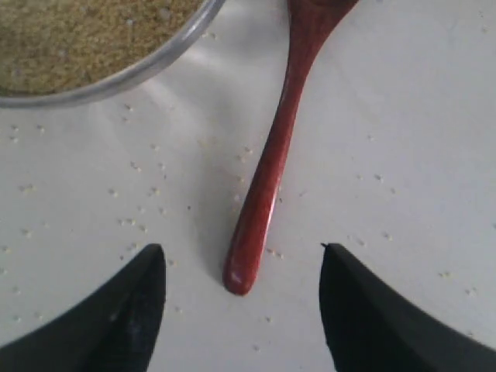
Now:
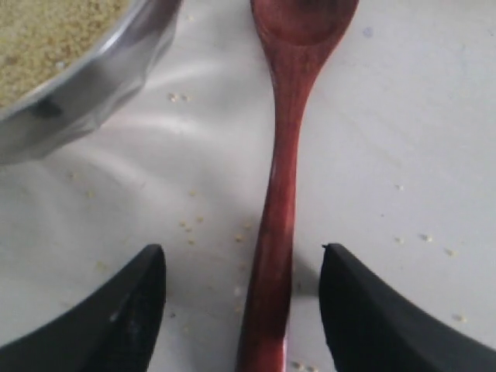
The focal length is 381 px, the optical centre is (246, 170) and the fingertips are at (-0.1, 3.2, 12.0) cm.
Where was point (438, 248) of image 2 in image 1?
[386, 187]
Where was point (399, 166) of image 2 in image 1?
[374, 121]
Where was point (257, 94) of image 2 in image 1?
[275, 41]
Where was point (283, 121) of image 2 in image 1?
[292, 73]
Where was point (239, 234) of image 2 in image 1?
[244, 156]
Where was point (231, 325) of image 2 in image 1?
[228, 219]
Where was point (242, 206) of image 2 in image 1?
[249, 135]
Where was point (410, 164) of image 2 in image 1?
[383, 121]
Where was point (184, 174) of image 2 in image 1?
[206, 102]
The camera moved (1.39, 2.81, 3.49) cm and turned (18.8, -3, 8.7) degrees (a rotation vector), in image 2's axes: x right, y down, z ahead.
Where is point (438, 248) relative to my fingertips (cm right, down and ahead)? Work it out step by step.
Match in image 1: (386, 187)
Lens distortion: small
Corrected for the turn = (386, 187) rotated by (-18.8, 3, -8.7) degrees = (430, 294)
Disparity in y = 294 - 248 = 46 px
Pixels from centre = 294 - 170 = 124 px
Depth = (focal length · move down - pixels from centre · move ahead) / disparity = (381 · 2.81 - 124 · 3.49) / 46 = (1070.61 - 432.76) / 46 = 637.85 / 46 = 13.9 cm
Right of the camera = (x - centre x) · depth / focal length = (438 - 246) · 13.9 / 381 = 7.0 cm
Down from the camera = (y - centre y) · depth / focal length = (248 - 170) · 13.9 / 381 = 2.8 cm
From the fingertips = (right, down, depth) - fingertips = (7.0, 2.8, 13.9) - (-0.1, 3.2, 12.0) = (7.1, -0.4, 1.9) cm
Would the fingertips close on that exact spot? no
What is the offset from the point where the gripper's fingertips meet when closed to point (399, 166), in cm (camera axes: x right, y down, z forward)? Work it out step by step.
Match in image 1: (374, 121)
Lens distortion: small
Corrected for the turn = (374, 121) rotated by (-18.8, 3, -8.7) degrees = (398, 226)
Disparity in y = 226 - 166 = 60 px
Pixels from centre = 226 - 170 = 56 px
Depth = (focal length · move down - pixels from centre · move ahead) / disparity = (381 · 2.81 - 56 · 3.49) / 60 = (1070.61 - 195.44) / 60 = 875.17 / 60 = 14.6 cm
Right of the camera = (x - centre x) · depth / focal length = (399 - 246) · 14.6 / 381 = 5.9 cm
Down from the camera = (y - centre y) · depth / focal length = (166 - 170) · 14.6 / 381 = -0.2 cm
From the fingertips = (right, down, depth) - fingertips = (5.9, -0.2, 14.6) - (-0.1, 3.2, 12.0) = (6.0, -3.4, 2.6) cm
Would the fingertips close on that exact spot? no
